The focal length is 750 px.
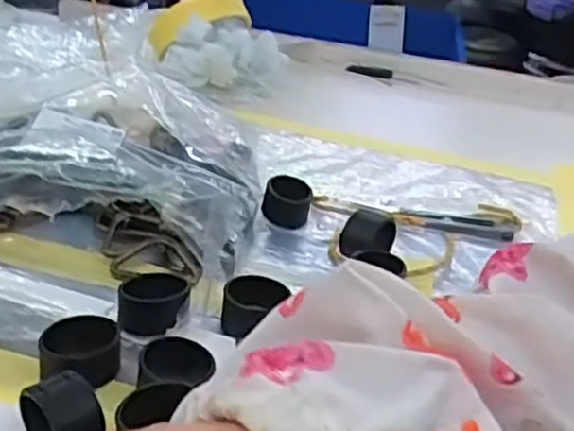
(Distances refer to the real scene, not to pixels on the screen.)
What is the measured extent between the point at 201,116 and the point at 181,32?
11.2 centimetres

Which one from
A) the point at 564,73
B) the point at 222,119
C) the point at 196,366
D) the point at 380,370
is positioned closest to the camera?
the point at 380,370

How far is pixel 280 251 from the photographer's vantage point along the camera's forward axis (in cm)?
40.0

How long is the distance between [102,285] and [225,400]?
19.3 centimetres

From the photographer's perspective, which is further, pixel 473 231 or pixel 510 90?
pixel 510 90

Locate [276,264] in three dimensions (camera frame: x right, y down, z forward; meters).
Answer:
(-0.005, 0.025, 0.387)

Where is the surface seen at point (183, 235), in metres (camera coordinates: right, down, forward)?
(-0.051, 0.010, 0.373)

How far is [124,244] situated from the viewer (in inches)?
15.29

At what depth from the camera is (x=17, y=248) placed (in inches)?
14.72

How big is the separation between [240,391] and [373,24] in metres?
2.38

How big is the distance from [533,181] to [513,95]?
0.20m

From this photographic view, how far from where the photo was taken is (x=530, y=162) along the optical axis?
741mm

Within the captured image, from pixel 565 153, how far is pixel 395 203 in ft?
1.02

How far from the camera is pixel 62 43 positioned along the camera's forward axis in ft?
2.13

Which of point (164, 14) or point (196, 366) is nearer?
point (196, 366)

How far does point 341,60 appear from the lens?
0.72m

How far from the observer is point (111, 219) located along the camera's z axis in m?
0.39

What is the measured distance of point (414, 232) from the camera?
0.44m

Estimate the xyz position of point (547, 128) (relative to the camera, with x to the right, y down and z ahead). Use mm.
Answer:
(241, -81, 694)

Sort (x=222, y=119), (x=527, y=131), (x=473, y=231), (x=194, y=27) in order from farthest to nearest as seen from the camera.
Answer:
1. (x=527, y=131)
2. (x=194, y=27)
3. (x=222, y=119)
4. (x=473, y=231)

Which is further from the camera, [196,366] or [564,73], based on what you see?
[564,73]

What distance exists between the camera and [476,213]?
47.8 centimetres

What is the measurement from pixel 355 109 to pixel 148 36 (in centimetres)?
20.2
